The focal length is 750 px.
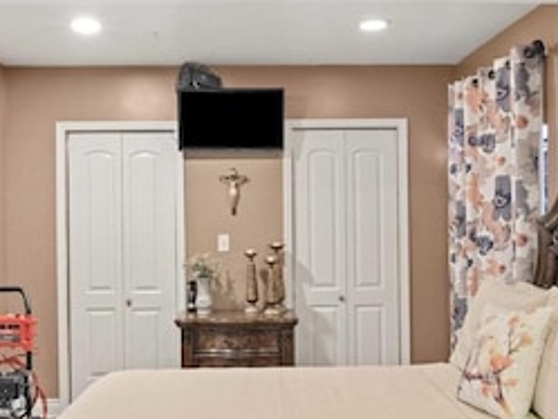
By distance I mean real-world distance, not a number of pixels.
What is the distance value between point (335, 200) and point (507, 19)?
1.82 metres

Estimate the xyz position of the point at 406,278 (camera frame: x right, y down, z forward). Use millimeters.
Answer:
(925, 502, 5408)

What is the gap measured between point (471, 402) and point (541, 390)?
27 cm

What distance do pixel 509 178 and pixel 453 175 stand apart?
113cm

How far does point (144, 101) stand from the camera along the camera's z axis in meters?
5.33

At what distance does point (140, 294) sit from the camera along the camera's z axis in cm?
539

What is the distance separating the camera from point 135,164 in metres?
5.35

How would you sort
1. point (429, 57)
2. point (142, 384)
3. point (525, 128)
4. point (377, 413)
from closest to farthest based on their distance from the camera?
point (377, 413), point (142, 384), point (525, 128), point (429, 57)

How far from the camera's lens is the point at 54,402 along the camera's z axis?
17.6 ft

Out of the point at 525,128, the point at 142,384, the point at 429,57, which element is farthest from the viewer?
the point at 429,57

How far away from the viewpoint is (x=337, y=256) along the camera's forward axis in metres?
5.39

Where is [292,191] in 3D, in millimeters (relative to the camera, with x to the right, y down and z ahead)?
(97, -129, 5352)

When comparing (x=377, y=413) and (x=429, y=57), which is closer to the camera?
(x=377, y=413)

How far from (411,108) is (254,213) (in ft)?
4.46

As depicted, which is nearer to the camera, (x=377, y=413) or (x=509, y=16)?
(x=377, y=413)

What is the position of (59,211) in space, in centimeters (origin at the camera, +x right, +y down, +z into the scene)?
(-157, 2, 532)

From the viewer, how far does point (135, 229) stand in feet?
17.6

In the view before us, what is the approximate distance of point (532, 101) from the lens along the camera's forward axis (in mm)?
3717

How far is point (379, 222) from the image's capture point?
5.41 m

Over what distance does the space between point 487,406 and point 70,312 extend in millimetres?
3653

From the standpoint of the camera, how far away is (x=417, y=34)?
4.44 metres

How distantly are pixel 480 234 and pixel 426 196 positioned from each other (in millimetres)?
1211
